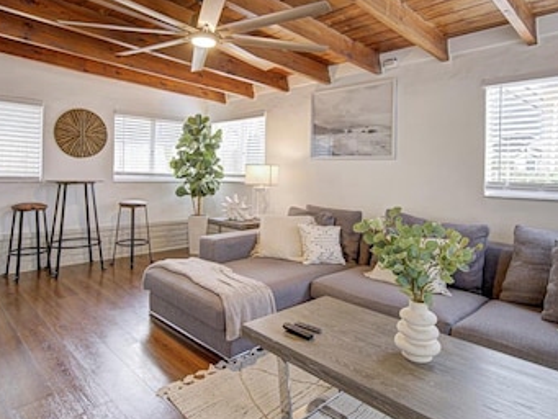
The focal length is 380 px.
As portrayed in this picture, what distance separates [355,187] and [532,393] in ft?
9.20

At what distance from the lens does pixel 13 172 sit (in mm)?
4276

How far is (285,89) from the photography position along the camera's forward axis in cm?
465

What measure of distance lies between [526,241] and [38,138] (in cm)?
503

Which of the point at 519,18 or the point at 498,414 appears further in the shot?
the point at 519,18

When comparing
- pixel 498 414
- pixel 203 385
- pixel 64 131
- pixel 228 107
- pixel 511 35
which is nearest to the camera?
pixel 498 414

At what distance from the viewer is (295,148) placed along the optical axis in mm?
4740

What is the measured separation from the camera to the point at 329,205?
4.42 meters

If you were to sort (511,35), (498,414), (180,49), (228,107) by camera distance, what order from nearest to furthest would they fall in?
1. (498,414)
2. (511,35)
3. (180,49)
4. (228,107)

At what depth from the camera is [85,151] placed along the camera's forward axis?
4.77m

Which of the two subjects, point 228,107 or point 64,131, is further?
point 228,107

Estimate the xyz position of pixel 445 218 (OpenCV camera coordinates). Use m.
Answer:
(1.51, 0.05, 3.51)

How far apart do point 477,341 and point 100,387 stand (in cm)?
216

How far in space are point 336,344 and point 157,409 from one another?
1031mm

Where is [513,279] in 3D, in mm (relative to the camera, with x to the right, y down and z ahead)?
(1578, 444, 2666)

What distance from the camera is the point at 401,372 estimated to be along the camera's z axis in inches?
64.0

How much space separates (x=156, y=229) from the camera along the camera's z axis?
5617 mm

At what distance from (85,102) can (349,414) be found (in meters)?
4.61

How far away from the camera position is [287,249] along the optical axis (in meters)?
3.59

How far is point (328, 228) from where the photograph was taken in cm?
365

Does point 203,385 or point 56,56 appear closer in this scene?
point 203,385

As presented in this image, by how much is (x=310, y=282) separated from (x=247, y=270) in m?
0.52

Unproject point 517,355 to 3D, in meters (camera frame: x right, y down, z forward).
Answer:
(1.23, 0.74, 2.08)
